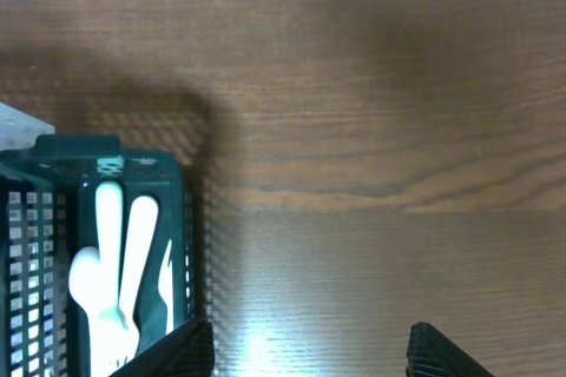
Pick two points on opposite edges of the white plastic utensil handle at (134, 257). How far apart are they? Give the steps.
Actual size ≈ 9.9 cm
Edge pixels: (122, 312), (148, 195)
Size in pixels = √((148 − 122)² + (312 − 195)²) = 120 px
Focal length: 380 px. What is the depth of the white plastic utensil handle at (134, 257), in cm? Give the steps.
Depth = focal length × actual size ÷ size in pixels = 380 × 9.9 ÷ 120 = 31.4 cm
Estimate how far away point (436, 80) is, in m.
0.334
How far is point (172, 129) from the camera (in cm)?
33.2
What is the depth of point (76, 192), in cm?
31.9
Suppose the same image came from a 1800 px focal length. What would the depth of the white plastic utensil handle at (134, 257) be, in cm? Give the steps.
Depth = focal length × actual size ÷ size in pixels = 1800 × 9.9 ÷ 120 = 148.5 cm
